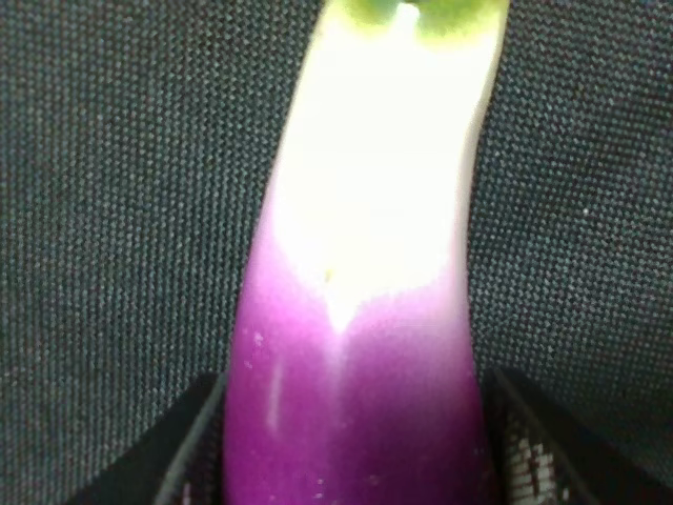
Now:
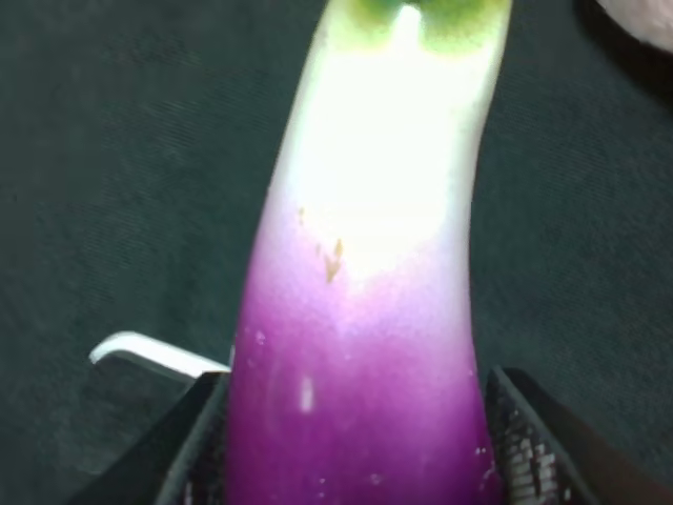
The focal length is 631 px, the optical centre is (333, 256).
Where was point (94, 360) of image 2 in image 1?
out of view
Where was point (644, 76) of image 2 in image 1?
out of view
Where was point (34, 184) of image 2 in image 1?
out of view
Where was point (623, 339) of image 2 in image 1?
out of view
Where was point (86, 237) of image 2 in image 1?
out of view
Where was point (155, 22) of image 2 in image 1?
out of view
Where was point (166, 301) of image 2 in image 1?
out of view
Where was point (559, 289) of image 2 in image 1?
out of view
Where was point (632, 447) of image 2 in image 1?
on the gripper
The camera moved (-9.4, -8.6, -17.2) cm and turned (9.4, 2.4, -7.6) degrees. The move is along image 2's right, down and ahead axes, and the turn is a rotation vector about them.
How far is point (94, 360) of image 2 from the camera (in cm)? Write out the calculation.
Same point in image 1: out of view, so can't triangulate
Depth: about 30.0 cm
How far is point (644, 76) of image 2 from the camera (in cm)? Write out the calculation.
Same point in image 1: out of view, so can't triangulate
Depth: about 30.2 cm
